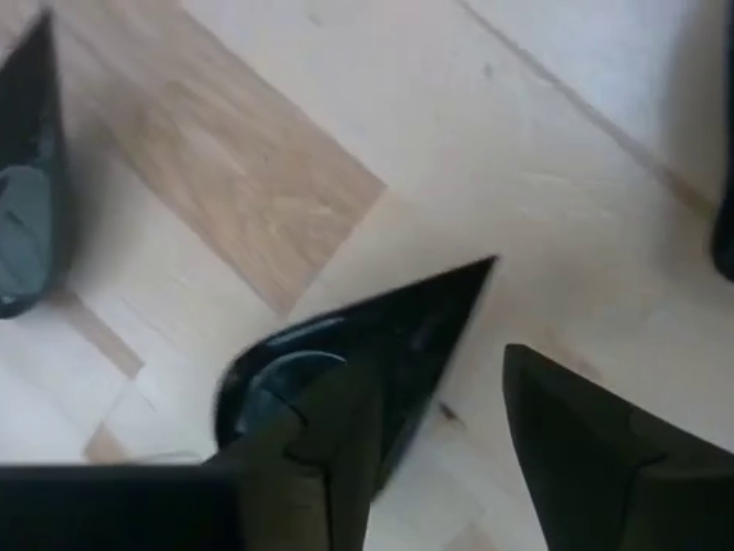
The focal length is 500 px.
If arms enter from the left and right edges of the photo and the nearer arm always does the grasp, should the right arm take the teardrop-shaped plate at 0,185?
No
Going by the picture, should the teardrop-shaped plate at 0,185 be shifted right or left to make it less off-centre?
Right
